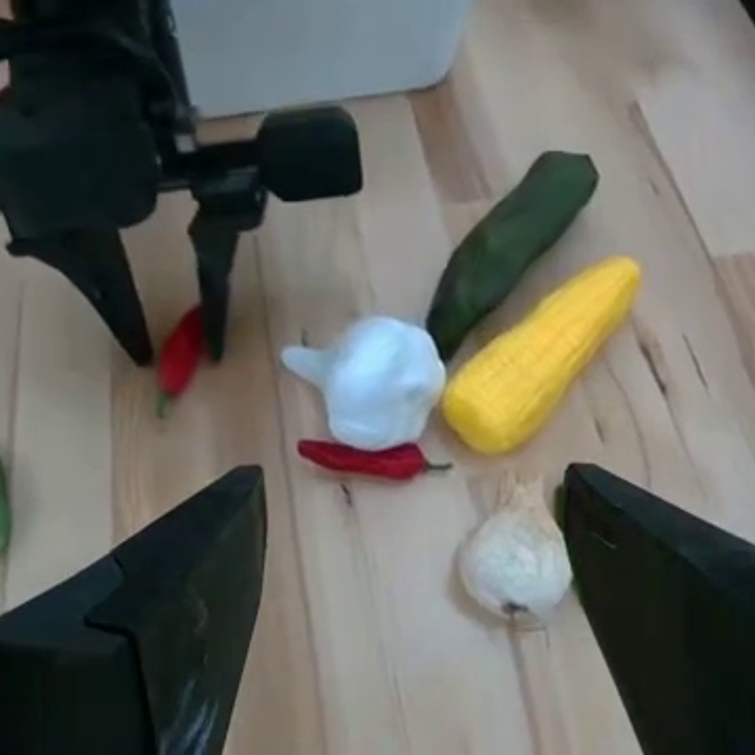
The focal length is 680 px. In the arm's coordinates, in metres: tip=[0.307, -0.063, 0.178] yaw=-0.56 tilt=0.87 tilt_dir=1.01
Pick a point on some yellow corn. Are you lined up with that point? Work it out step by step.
Yellow corn: at (544, 355)
Where the gripper would land if lowered straight down: (382, 653)
Offset right in the picture ≈ 0.069 m
Offset up in the picture ≈ 0.113 m
Picture right, in the arm's axes = (cos(yaw), sin(yaw)) = (cos(-0.56), sin(-0.56)) = (0.847, -0.531)
Picture up, in the arm's axes = (-sin(yaw), cos(yaw)) = (0.531, 0.847)
Move = offset right · picture right + offset up · picture up = 0.069 · (0.847, -0.531) + 0.113 · (0.531, 0.847) = (0.118, 0.059) m
Target = tip + move = (0.307, -0.063) + (0.118, 0.059) = (0.425, -0.004) m
Distance to move = √(0.118² + 0.059²) = 0.132 m
Lined up (within 0.02 m)? 0.132 ≥ 0.02, so no
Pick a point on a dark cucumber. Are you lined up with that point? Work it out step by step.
Dark cucumber: at (512, 244)
Where the gripper would land if lowered straight down: (382, 653)
Offset right in the picture ≈ 0.063 m
Offset up in the picture ≈ 0.174 m
Picture right, in the arm's axes = (cos(yaw), sin(yaw)) = (cos(-0.56), sin(-0.56)) = (0.847, -0.531)
Picture up, in the arm's axes = (-sin(yaw), cos(yaw)) = (0.531, 0.847)
Move = offset right · picture right + offset up · picture up = 0.063 · (0.847, -0.531) + 0.174 · (0.531, 0.847) = (0.146, 0.114) m
Target = tip + move = (0.307, -0.063) + (0.146, 0.114) = (0.453, 0.051) m
Distance to move = √(0.146² + 0.114²) = 0.185 m
Lined up (within 0.02 m)? 0.185 ≥ 0.02, so no
